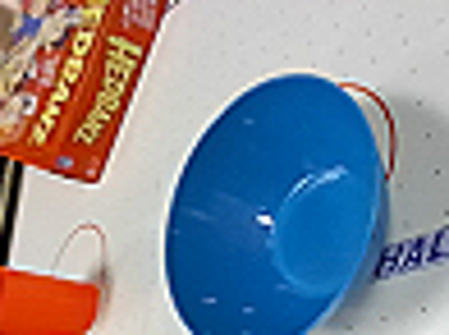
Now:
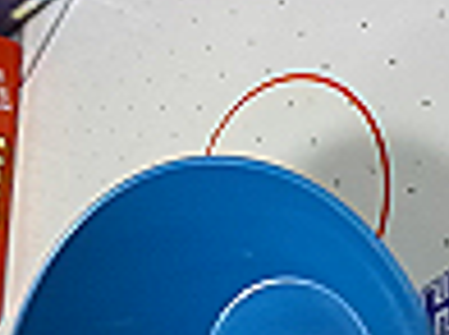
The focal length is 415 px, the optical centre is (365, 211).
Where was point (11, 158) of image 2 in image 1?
[141, 64]
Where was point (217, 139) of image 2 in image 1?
hidden
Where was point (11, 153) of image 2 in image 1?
[142, 60]
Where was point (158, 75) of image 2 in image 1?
[268, 48]
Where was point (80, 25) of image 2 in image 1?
out of view
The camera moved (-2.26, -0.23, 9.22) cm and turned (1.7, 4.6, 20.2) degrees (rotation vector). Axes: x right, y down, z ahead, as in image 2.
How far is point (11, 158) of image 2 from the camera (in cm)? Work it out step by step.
Same point in image 1: (141, 64)
Lens distortion: small
Corrected for the turn = (141, 64) rotated by (-1.7, -4.6, -20.2) degrees = (61, 166)
Disparity in x = 61 − 11 = 50 px
Pixels from centre = 61 − 365 = -304 px
Depth = (focal length × move right − pixels from centre × move ahead) ÷ disparity = (415 × (-2.26) − (-304) × 9.22) ÷ 50 = (-937.9 − (-2802.88)) ÷ 50 = 1864.98 ÷ 50 = 37.3 cm
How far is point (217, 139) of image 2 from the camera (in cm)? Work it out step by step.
Same point in image 1: hidden, so can't triangulate
Estimated depth ≈ 22.5 cm
